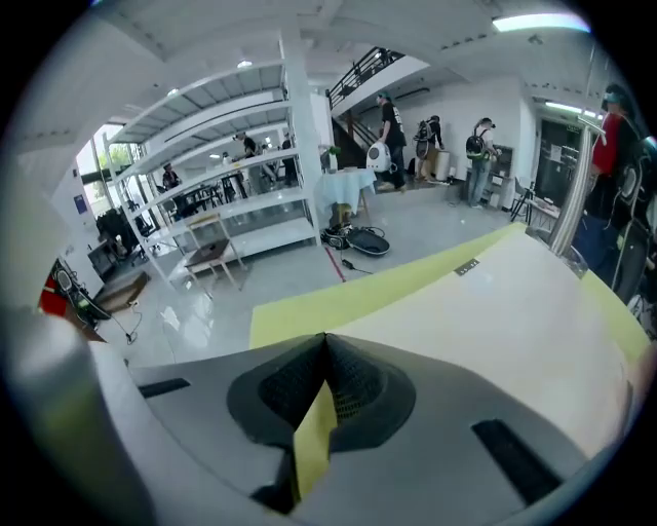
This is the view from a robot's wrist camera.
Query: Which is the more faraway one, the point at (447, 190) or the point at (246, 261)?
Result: The point at (447, 190), by depth.
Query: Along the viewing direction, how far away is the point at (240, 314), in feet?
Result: It's about 3.5 ft away.
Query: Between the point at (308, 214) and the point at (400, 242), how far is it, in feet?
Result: 4.0 ft or so.
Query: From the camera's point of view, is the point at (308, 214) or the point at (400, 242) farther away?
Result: The point at (308, 214) is more distant.
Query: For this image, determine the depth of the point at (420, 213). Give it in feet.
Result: Close to 7.2 ft.
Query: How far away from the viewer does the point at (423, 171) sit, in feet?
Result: Maybe 10.3 ft.
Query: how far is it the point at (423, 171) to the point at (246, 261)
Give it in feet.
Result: Just about 13.7 ft.
